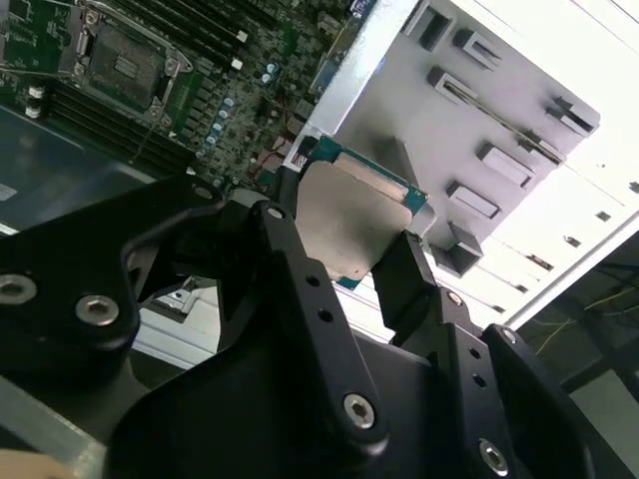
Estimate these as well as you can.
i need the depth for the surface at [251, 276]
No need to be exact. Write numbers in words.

ten centimetres

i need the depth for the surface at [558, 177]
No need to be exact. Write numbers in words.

forty centimetres

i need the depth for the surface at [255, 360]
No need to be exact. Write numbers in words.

seven centimetres

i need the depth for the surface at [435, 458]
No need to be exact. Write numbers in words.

seven centimetres

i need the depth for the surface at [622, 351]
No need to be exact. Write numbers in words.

one hundred thirty-seven centimetres

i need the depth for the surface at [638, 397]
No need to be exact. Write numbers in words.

one hundred twenty-two centimetres

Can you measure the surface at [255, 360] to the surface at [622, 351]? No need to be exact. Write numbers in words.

one hundred seventy-three centimetres

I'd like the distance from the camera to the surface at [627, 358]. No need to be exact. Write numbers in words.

one hundred thirty-four centimetres

